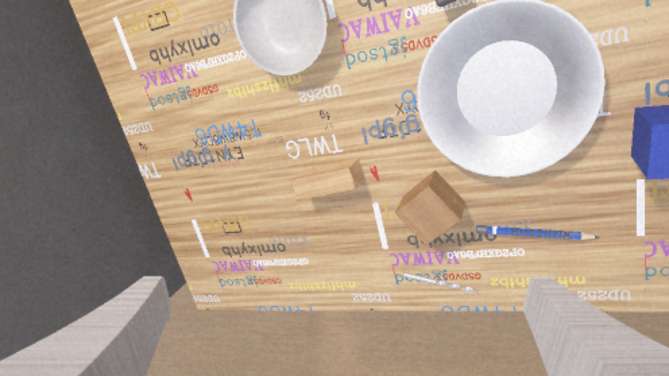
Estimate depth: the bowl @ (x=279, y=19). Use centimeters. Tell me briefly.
Approximately 40.9 centimeters.
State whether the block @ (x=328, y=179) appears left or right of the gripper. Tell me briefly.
Left, as far as I can tell.
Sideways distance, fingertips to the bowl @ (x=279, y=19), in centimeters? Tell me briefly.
Should be 6.1 centimeters left.
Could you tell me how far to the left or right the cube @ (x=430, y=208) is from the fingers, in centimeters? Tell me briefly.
Best guess: 7.2 centimeters right.
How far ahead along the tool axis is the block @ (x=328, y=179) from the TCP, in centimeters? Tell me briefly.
About 29.3 centimeters, forward only.
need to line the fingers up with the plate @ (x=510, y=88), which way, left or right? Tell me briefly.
Right.
